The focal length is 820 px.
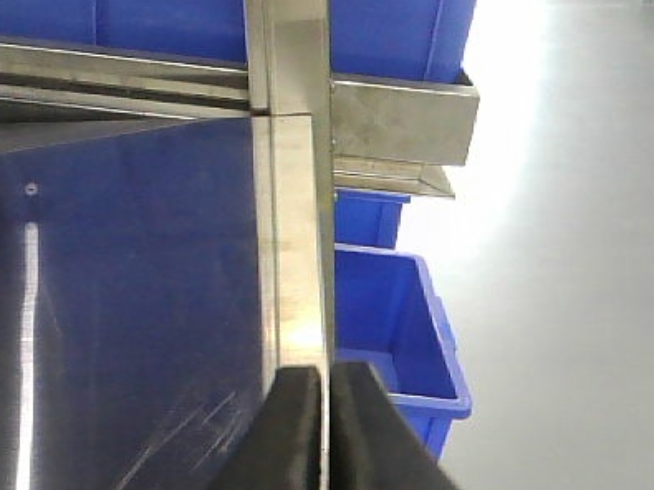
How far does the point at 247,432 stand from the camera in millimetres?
97

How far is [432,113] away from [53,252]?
1.224ft

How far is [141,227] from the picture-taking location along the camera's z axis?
19.16 inches

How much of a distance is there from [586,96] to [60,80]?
2523 millimetres

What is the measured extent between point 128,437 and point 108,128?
1.178ft

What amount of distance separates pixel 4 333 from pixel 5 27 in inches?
16.36

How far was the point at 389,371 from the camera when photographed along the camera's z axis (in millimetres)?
1226

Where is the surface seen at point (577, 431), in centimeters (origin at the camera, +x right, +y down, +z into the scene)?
(44.4, 33.1, 148.1)

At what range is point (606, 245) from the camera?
6.652 feet

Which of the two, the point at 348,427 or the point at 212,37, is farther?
the point at 212,37

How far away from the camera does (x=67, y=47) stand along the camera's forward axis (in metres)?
0.68

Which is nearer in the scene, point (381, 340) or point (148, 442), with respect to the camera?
point (148, 442)

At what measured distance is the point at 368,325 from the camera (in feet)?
4.13

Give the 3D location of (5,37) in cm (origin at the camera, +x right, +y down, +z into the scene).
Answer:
(-26.7, -17.3, 67.9)

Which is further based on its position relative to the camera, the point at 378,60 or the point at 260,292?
the point at 378,60

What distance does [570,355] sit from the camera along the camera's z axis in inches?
65.46

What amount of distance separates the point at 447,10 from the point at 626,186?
5.746 feet

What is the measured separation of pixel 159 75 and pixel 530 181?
5.949ft

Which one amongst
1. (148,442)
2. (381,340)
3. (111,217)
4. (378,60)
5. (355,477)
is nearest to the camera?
(355,477)

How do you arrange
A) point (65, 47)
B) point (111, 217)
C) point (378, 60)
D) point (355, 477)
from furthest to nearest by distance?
point (378, 60)
point (65, 47)
point (111, 217)
point (355, 477)

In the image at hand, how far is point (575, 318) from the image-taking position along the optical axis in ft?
5.79

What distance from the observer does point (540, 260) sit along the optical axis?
1972 millimetres

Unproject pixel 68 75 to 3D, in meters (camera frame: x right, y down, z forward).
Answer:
(-0.214, -0.141, 0.678)
